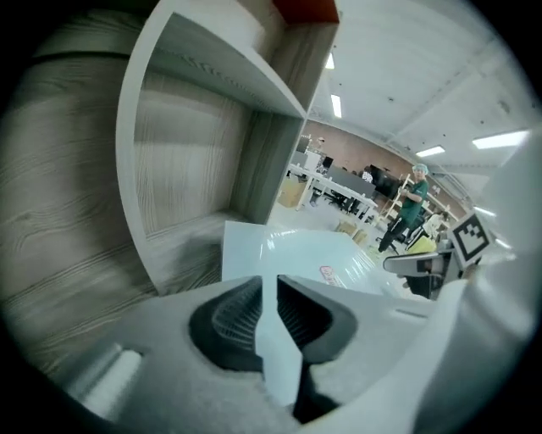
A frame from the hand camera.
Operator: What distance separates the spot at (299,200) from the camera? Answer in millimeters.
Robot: 2509 mm
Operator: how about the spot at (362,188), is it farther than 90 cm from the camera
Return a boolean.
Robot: true
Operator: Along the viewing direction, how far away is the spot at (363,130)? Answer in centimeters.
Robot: 321.2 cm
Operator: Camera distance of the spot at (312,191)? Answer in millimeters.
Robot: 3002 mm
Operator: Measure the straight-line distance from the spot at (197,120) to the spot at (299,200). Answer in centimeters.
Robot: 244.3 cm
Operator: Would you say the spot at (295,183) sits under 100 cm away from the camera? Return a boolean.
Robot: false
